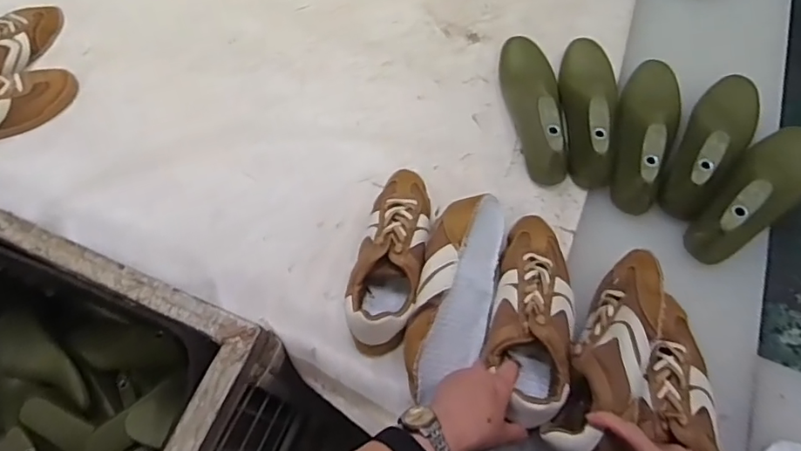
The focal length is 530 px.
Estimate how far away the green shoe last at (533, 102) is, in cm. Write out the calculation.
Edge pixels: (515, 36), (552, 186)
True span across the line of sight ≈ 21.9 cm
Span in the image = √((552 − 515)² + (186 − 36)²) = 154 px
Distance from the camera = focal length × true span / span in the image = 530 × 21.9 / 154 = 75.4 cm
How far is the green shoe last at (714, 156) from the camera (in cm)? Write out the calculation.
Edge pixels: (744, 76), (679, 219)
True span across the line of sight ≈ 21.2 cm
Span in the image = √((744 − 679)² + (219 − 76)²) = 157 px
Distance from the camera = focal length × true span / span in the image = 530 × 21.2 / 157 = 71.6 cm
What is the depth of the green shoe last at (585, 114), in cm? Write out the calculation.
Edge pixels: (581, 37), (599, 188)
True span across the line of sight ≈ 21.1 cm
Span in the image = √((599 − 581)² + (188 − 37)²) = 152 px
Distance from the camera = focal length × true span / span in the image = 530 × 21.1 / 152 = 73.6 cm
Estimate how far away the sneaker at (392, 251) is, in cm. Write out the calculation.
Edge pixels: (416, 173), (363, 353)
True span across the line of sight ≈ 23.3 cm
Span in the image = √((416 − 363)² + (353 − 173)²) = 188 px
Distance from the camera = focal length × true span / span in the image = 530 × 23.3 / 188 = 65.7 cm
